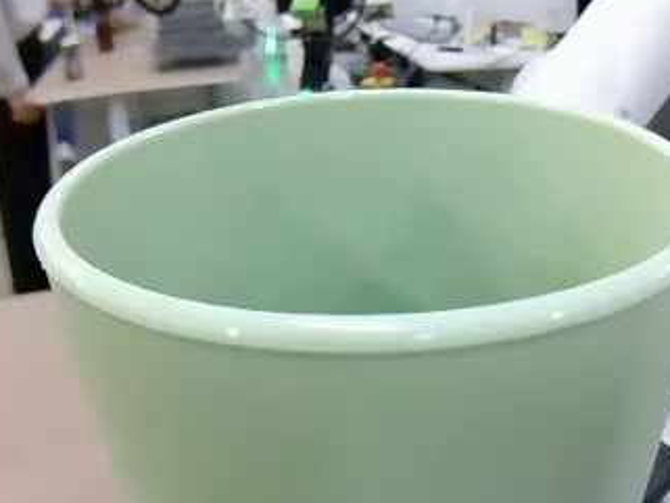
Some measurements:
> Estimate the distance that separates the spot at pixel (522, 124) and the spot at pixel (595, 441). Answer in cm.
About 6.2 centimetres
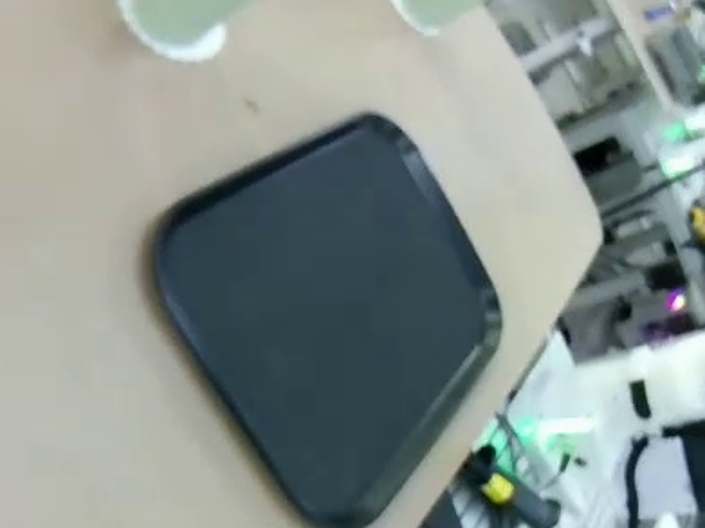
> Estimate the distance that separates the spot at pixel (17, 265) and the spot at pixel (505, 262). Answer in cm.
About 52.1 centimetres
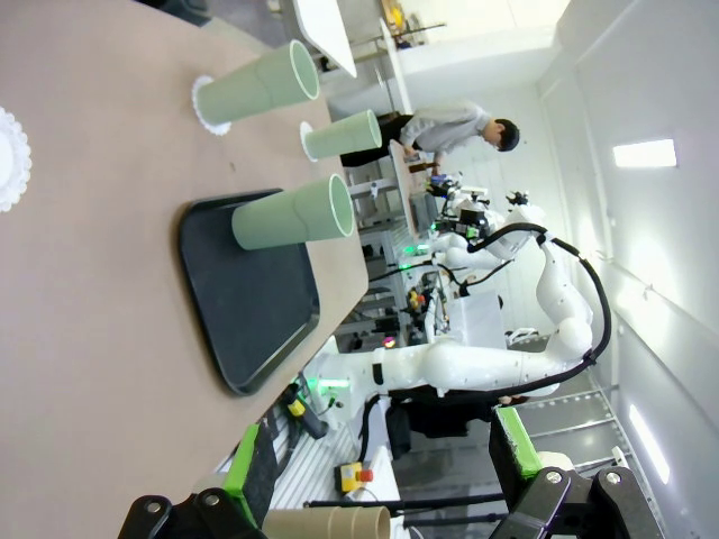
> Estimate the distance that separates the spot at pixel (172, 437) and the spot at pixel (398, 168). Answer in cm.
About 209.9 centimetres
